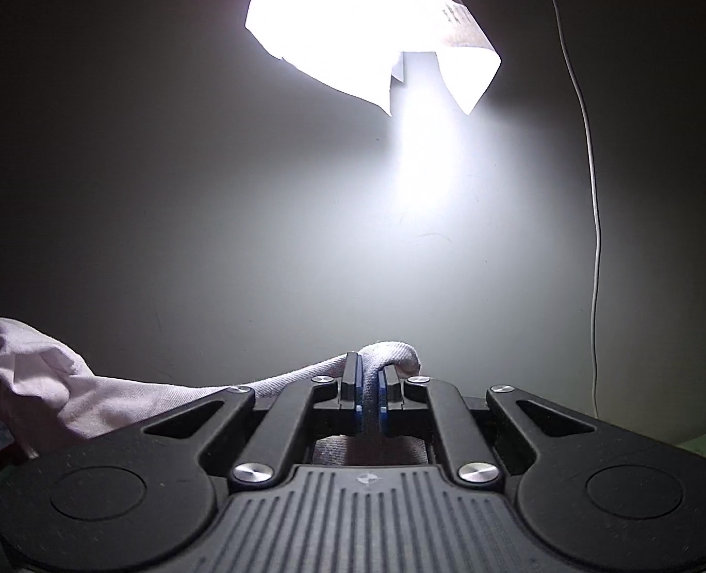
Less than 1 m from the camera: is that where the spot at 353,246 is?
A) Yes B) No
-> A)
Less than 0.34 m from the camera: is that where the spot at 658,150 is?
A) Yes B) No
-> B)
Less than 0.35 m from the camera: is that where the spot at 574,103 is?
A) Yes B) No
-> B)
Less than 1.3 m from the camera: is that where the spot at 156,15 is?
A) No B) Yes
-> B)
Less than 0.31 m from the camera: is that where the spot at 276,77 is?
A) No B) Yes
-> A)
